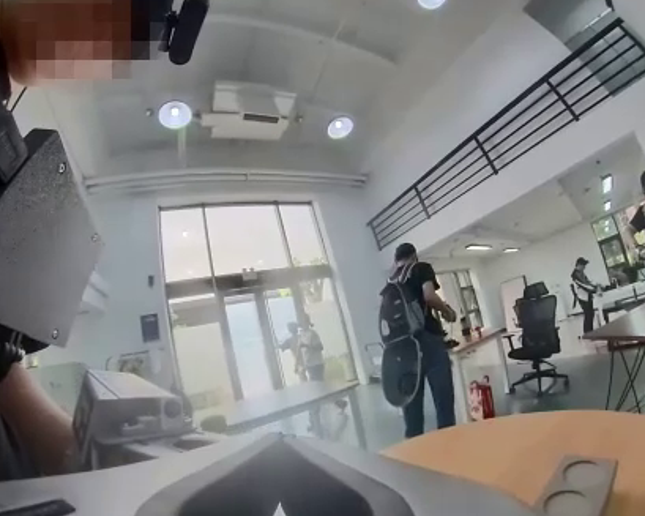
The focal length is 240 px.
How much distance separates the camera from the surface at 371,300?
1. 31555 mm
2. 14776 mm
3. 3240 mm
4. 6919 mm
4.
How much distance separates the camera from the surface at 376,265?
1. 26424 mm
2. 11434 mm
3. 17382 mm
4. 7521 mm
4.
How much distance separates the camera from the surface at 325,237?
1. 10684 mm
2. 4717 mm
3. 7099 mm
3.
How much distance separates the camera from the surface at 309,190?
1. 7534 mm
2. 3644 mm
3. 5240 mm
1.
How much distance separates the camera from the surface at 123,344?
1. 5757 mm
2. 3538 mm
2.
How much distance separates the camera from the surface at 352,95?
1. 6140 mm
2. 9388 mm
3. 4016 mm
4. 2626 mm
1.
